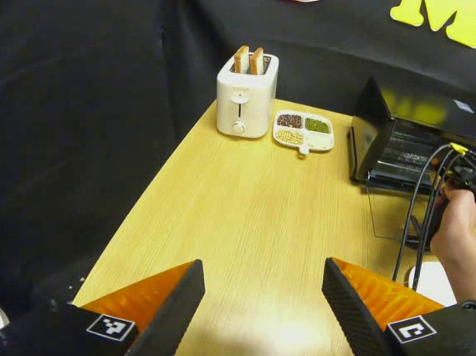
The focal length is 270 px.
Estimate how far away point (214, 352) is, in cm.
24.7
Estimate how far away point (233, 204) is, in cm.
46.3
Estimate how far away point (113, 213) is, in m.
0.83
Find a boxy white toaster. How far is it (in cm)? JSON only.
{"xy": [245, 89], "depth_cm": 52.5}
